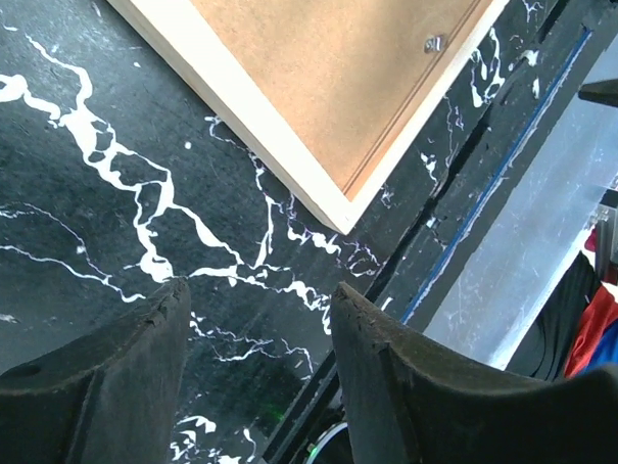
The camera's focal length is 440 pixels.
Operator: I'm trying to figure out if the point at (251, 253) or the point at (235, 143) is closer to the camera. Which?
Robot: The point at (235, 143)
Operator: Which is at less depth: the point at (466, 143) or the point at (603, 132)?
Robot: The point at (466, 143)
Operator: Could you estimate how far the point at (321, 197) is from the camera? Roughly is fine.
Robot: 23 cm
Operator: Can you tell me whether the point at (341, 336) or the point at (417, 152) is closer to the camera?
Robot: The point at (341, 336)
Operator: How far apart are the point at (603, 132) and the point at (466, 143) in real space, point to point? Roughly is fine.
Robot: 38 cm
